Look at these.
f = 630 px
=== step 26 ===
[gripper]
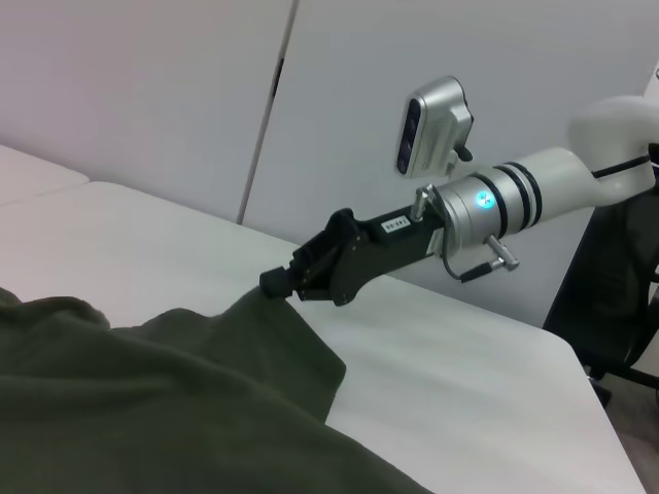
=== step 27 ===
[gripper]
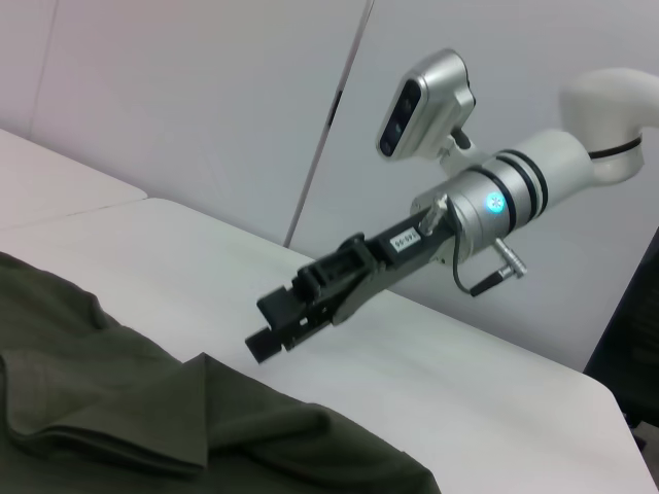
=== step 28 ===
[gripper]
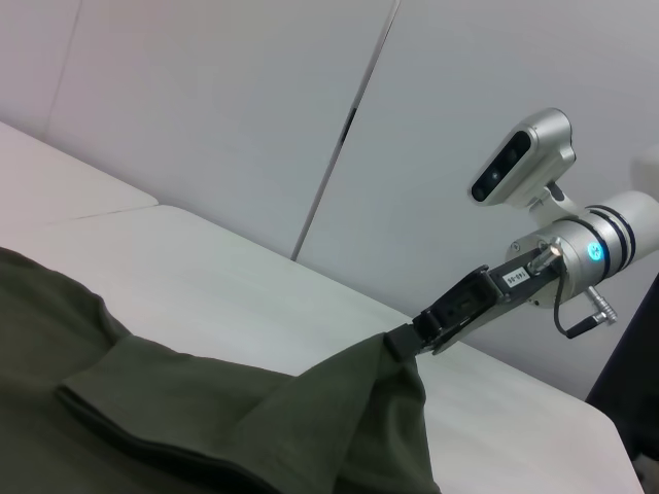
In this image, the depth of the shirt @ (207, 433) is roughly 35.5 cm.
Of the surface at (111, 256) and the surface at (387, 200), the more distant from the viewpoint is the surface at (387, 200).
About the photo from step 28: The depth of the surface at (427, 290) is 75.6 cm.
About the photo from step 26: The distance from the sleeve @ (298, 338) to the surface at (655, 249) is 162.0 cm.
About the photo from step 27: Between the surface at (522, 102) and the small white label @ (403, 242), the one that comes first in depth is the small white label @ (403, 242).
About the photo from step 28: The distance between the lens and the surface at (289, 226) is 78.5 cm.
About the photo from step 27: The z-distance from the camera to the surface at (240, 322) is 54.0 cm.
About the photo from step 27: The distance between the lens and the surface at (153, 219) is 71.4 cm.
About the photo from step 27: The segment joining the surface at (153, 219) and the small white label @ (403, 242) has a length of 37.3 cm.
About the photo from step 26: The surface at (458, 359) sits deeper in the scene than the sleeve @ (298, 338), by 11.6 cm.
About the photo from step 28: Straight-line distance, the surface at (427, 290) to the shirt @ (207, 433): 44.8 cm.
